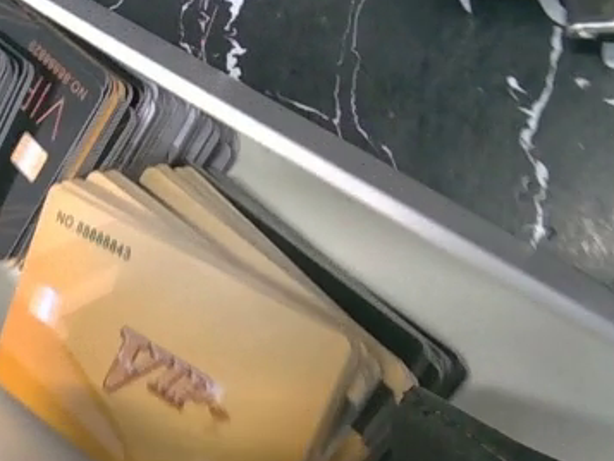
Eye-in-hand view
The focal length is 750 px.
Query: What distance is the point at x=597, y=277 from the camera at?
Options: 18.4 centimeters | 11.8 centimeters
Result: 18.4 centimeters
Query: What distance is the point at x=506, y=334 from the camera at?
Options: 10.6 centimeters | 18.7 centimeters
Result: 18.7 centimeters
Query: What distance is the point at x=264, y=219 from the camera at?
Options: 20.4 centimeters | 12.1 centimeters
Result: 20.4 centimeters
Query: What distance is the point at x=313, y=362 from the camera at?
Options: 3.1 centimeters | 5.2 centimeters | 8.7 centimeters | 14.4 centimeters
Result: 14.4 centimeters
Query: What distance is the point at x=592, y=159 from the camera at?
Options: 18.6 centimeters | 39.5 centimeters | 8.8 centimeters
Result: 18.6 centimeters
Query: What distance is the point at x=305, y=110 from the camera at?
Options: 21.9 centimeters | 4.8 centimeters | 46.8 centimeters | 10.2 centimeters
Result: 21.9 centimeters
